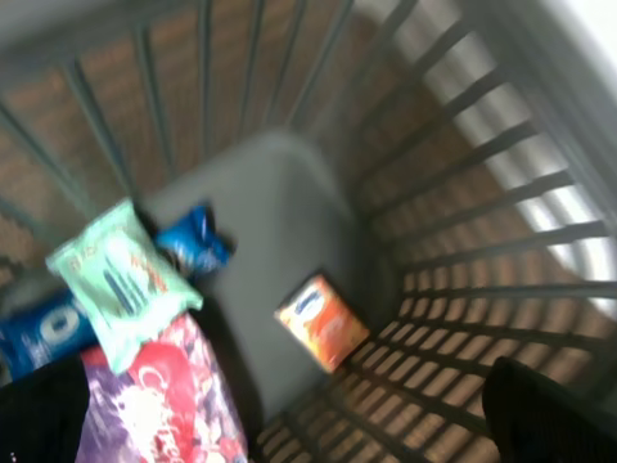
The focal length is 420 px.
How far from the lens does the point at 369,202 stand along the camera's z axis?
406mm

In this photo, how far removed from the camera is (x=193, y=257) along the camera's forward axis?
35.7cm

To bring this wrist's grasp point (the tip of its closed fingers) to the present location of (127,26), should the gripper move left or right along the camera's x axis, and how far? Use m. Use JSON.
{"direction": "left", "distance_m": 0.072}

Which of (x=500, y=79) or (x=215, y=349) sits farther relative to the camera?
(x=215, y=349)

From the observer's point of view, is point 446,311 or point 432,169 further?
point 446,311

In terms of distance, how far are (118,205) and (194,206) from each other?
71mm

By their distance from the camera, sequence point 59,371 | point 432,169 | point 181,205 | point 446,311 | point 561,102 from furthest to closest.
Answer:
point 181,205, point 446,311, point 432,169, point 561,102, point 59,371

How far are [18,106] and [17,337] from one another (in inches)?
8.50

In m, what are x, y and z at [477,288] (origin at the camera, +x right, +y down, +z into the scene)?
(0.131, 0.045, 0.334)

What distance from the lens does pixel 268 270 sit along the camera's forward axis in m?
0.40

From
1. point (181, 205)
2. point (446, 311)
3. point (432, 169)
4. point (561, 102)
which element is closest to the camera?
point (561, 102)

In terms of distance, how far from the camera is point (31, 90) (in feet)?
0.57

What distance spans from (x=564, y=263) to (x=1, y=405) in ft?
0.91

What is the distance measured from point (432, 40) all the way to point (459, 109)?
4.5cm

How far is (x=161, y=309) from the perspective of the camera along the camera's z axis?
0.31m

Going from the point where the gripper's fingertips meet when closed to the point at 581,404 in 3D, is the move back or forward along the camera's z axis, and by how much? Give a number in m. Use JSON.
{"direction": "back", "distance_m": 0.022}

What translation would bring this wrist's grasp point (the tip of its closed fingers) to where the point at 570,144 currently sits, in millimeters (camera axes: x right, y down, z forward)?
(139, -78, 123)

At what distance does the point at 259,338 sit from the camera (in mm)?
382

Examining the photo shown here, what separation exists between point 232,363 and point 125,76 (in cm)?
25.9

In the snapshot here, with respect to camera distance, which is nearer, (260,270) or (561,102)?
(561,102)

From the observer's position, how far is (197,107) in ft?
0.92

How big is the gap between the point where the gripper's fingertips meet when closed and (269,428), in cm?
29.7

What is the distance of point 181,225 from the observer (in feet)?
1.19

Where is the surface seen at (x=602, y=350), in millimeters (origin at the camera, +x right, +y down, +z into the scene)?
(152, 62, 224)

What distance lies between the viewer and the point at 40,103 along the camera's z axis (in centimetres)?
18.2

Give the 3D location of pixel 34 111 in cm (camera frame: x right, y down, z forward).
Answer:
(-12.7, -5.6, 18.4)
